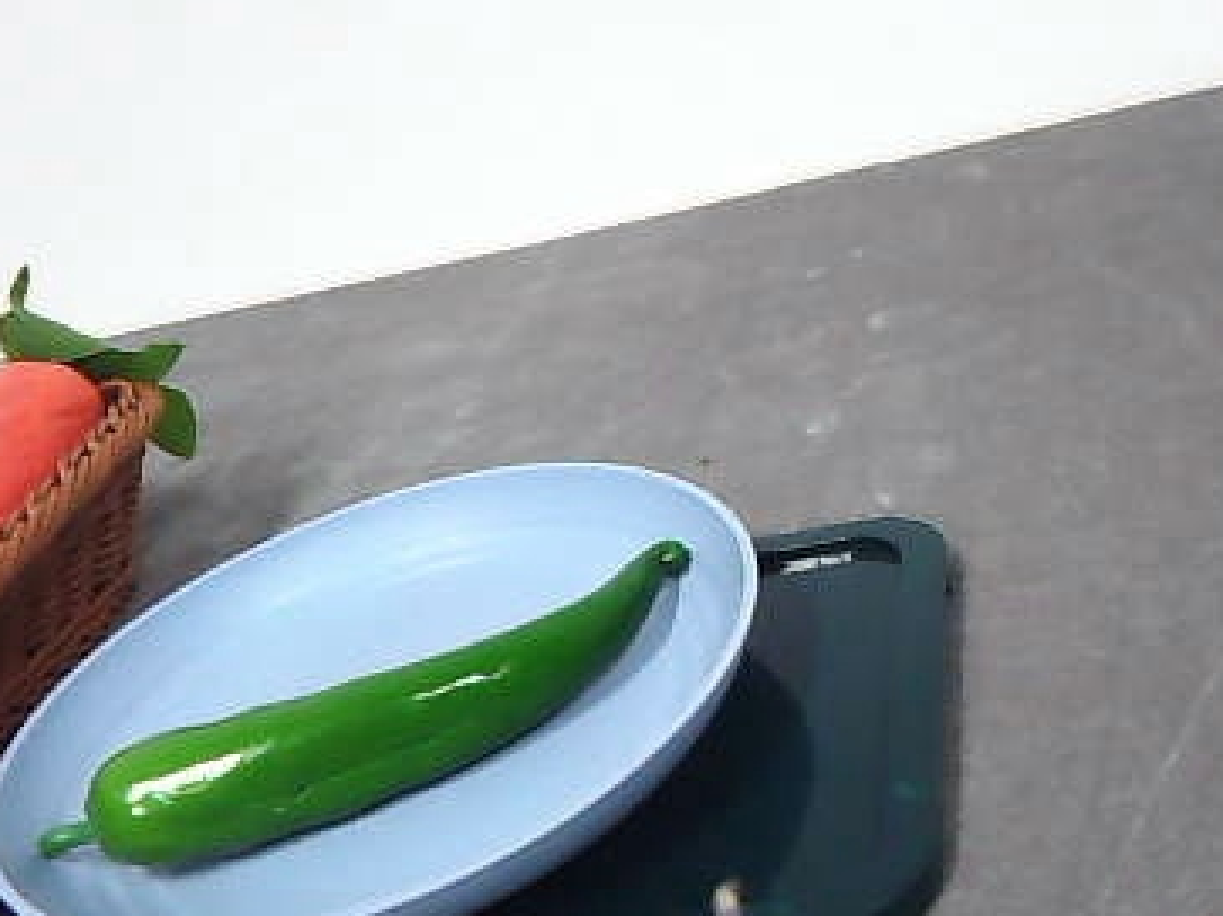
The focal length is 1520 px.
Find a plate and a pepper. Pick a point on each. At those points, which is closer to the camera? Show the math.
Plate: at (390, 579), depth: about 44.5 cm
Pepper: at (255, 775), depth: about 34.8 cm
Comparison: 34.8 < 44.5
Answer: pepper
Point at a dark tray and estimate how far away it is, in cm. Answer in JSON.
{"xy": [812, 792], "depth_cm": 33.3}
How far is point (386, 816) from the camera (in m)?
0.361
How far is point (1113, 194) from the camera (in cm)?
59.3
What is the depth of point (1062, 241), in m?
0.568
